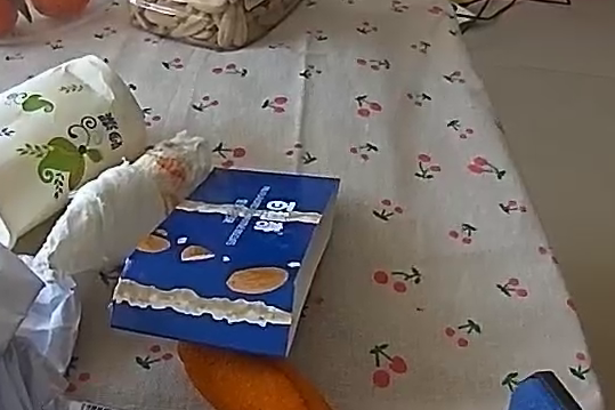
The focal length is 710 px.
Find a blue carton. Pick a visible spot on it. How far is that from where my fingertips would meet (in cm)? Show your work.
Where the fingertips would meet: at (232, 383), depth ~ 12.9 cm
Blue carton: at (223, 273), depth ~ 21.8 cm
Forward = object depth - fingertip depth = 21.8 - 12.9 = 8.9 cm
Right of the fingertips ~ -0.2 cm
Down from the fingertips ~ -1.0 cm
Total distance = sqrt(forward**2 + right**2 + down**2) = sqrt(8.9**2 + (-0.2)**2 + (-1.0)**2) = 9.0 cm
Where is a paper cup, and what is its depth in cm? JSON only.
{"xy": [13, 155], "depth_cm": 26.3}
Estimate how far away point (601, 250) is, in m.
0.668
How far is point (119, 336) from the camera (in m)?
0.252
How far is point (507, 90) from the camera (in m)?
0.890
